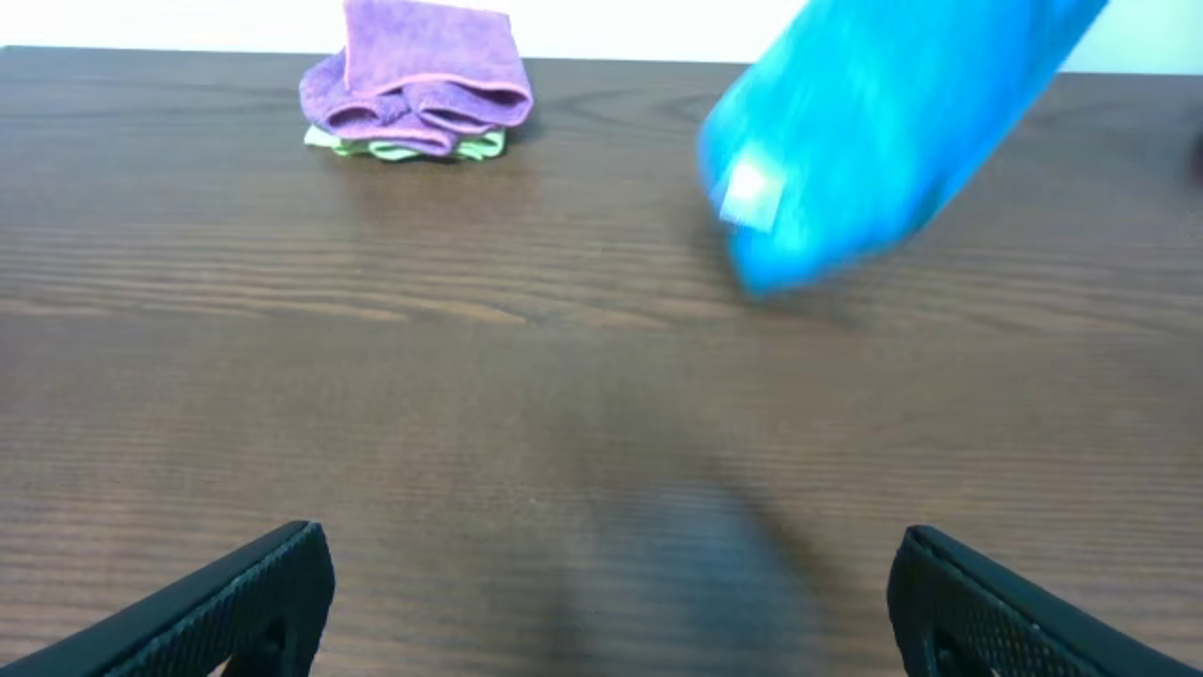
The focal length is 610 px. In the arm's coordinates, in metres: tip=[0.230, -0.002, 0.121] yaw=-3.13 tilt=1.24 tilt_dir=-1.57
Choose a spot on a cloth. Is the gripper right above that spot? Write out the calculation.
Cloth: at (423, 85)
Where the gripper would land: below the image
Gap right in the image ~ -0.117 m
Gap up in the image ~ 0.351 m
Image right, in the arm's axes = (cos(yaw), sin(yaw)) = (cos(-3.13), sin(-3.13)) = (-1.000, -0.012)
Image up, in the arm's axes = (-sin(yaw), cos(yaw)) = (0.012, -1.000)
Move = gap right * image right + gap up * image up = -0.117 * (-1.000, -0.012) + 0.351 * (0.012, -1.000) = (0.121, -0.350) m
Target = tip + move = (0.230, -0.002) + (0.121, -0.350) = (0.351, -0.352) m
Length of the move = sqrt(0.121**2 + (-0.350)**2) = 0.370 m
Lined up (within 0.02 m)? 0.370 >= 0.02, so no
